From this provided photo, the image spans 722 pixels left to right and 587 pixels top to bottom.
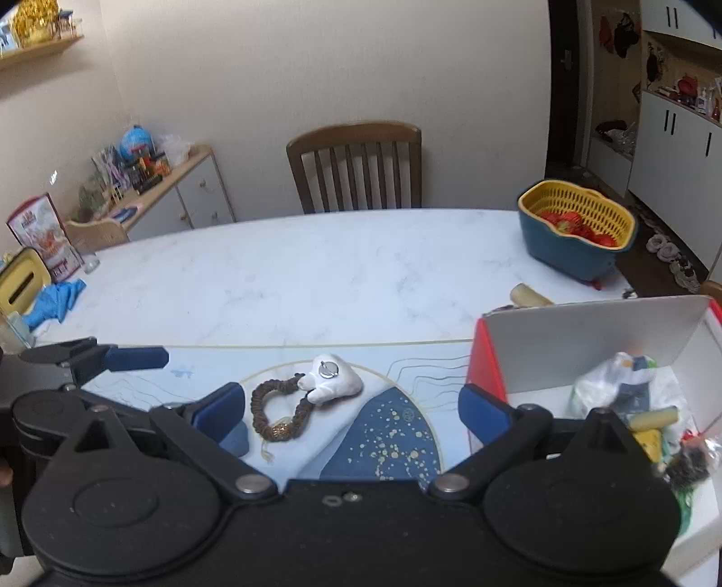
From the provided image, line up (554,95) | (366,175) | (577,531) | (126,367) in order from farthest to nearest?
(554,95) > (366,175) > (126,367) > (577,531)

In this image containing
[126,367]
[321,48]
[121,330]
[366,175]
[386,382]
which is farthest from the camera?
[366,175]

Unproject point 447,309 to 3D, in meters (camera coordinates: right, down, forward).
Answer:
(0.112, 0.001, 0.390)

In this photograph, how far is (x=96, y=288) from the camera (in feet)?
1.849

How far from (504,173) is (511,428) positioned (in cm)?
131.8

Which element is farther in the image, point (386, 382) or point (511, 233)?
point (511, 233)

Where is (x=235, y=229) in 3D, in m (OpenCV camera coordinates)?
(-0.228, -0.153, 0.614)

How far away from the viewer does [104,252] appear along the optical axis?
68.7 cm

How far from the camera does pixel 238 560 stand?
0.118 feet

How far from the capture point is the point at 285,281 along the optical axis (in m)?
0.470

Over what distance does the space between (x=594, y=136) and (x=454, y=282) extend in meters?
2.914

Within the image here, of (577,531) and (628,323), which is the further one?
(628,323)

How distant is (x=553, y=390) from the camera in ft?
0.915

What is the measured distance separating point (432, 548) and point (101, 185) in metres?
1.237

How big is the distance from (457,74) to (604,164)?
2.073 metres

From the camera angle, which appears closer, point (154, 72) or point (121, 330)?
point (121, 330)

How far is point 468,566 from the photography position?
0.035 meters

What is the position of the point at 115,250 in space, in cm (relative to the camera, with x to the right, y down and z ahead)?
(-59.3, -14.5, 67.9)

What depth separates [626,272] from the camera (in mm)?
1433

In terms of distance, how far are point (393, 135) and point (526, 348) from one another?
971mm

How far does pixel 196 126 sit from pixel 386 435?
128.9 centimetres

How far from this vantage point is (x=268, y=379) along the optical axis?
350mm

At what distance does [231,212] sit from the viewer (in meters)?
1.307
